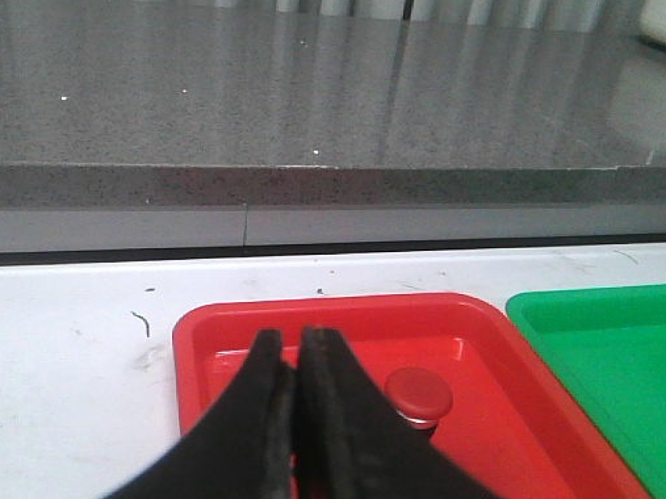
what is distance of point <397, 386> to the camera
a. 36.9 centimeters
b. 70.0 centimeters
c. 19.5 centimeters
a. 36.9 centimeters
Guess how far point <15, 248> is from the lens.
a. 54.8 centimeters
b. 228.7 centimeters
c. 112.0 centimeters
a. 54.8 centimeters
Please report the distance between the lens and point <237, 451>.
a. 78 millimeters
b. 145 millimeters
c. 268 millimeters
a. 78 millimeters
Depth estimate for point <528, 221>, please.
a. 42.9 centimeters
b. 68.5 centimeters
b. 68.5 centimeters
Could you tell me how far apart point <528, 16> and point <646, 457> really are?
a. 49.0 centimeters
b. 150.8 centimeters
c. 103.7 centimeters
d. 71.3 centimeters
c. 103.7 centimeters
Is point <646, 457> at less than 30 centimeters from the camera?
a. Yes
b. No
b. No
